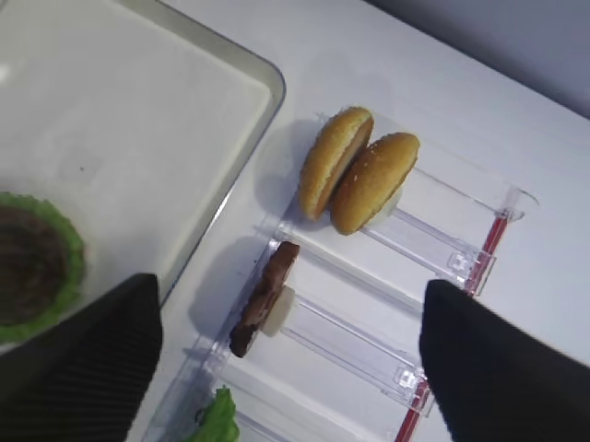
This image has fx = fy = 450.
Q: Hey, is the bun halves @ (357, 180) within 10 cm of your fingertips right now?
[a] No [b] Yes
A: a
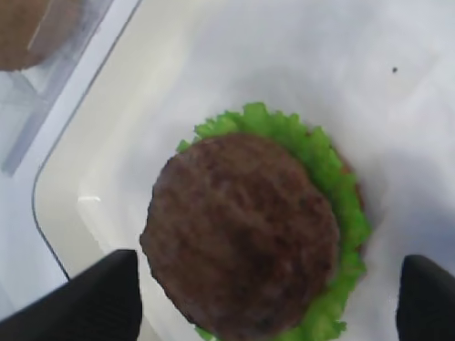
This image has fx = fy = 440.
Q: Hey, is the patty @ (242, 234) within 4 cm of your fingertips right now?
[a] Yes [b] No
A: b
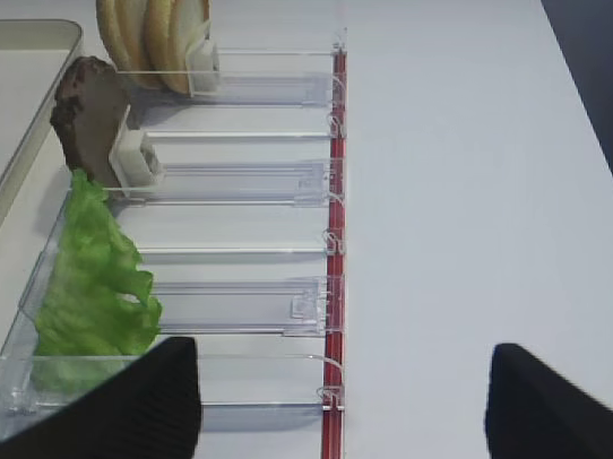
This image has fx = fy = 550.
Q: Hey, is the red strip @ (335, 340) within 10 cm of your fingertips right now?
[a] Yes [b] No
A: b
